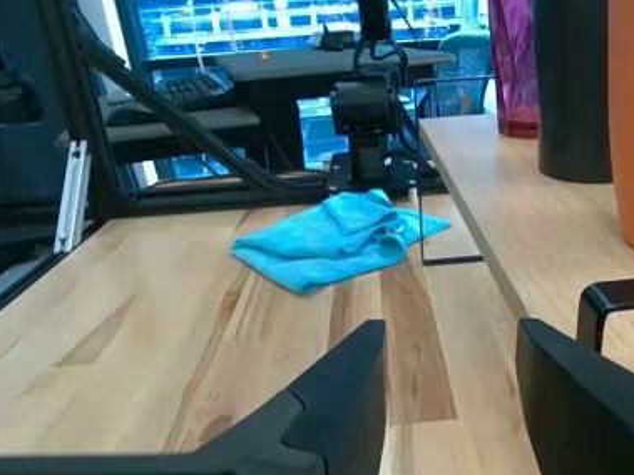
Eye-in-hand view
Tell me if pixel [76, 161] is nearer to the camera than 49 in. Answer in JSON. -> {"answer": true}
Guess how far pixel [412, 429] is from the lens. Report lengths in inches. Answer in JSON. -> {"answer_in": 13.3}
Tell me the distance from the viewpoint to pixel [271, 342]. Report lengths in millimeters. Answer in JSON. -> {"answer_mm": 455}
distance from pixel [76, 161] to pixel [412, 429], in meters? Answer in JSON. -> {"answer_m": 0.588}
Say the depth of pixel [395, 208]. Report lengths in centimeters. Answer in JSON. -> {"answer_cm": 65.1}
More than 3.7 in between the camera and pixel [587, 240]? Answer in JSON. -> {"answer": true}
